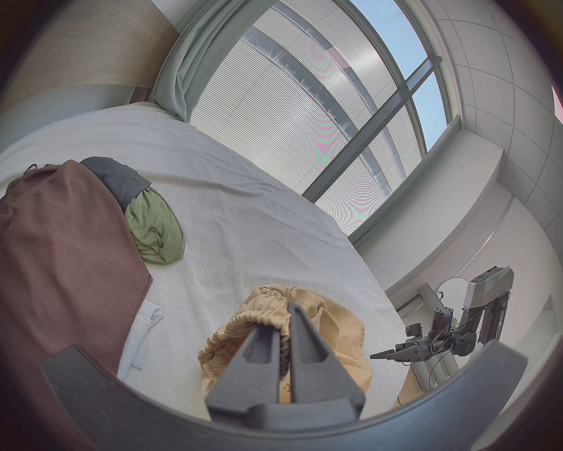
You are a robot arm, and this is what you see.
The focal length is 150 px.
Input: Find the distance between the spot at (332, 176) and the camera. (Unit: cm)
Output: 139 centimetres
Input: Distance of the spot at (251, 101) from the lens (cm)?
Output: 87 centimetres
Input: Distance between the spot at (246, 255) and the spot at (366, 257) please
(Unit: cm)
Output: 202 centimetres
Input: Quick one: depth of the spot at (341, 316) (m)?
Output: 0.32 metres
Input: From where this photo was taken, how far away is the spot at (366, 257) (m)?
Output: 1.89 metres
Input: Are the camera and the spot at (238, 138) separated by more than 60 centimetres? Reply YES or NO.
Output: YES
